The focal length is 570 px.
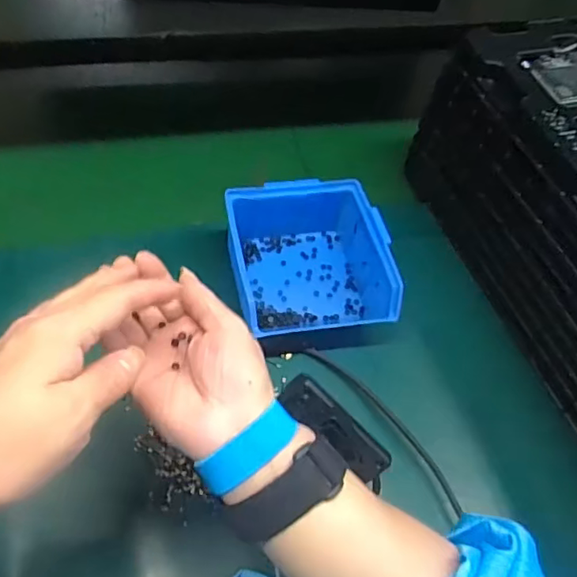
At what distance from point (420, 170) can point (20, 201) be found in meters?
0.403

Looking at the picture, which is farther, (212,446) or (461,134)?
(461,134)

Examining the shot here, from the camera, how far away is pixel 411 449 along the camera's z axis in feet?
1.444

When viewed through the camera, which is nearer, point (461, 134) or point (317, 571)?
point (317, 571)

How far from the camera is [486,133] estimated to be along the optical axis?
500 millimetres

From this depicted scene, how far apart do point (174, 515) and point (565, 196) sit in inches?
14.33

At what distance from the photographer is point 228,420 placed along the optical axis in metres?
0.275

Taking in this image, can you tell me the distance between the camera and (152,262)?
313mm

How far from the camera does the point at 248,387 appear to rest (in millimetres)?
280

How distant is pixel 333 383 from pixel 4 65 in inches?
23.20

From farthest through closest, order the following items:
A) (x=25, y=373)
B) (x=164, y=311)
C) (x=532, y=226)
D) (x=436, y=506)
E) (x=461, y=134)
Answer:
(x=461, y=134) → (x=532, y=226) → (x=436, y=506) → (x=164, y=311) → (x=25, y=373)

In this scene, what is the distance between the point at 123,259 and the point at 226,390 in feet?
0.299

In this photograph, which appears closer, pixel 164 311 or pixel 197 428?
pixel 197 428

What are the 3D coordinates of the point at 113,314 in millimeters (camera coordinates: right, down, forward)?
(-76, 11, 239)

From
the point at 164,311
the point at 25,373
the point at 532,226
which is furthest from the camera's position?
the point at 532,226

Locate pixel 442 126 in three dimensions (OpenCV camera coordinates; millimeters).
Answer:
(143, -152, 557)

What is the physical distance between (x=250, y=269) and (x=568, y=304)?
0.254 metres

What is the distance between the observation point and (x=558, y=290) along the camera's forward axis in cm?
46.3

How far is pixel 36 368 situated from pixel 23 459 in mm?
34

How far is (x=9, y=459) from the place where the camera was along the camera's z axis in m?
0.195

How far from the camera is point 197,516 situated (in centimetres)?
38.1

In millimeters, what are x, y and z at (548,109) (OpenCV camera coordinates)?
(201, -139, 468)

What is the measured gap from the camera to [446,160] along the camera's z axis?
0.561 m
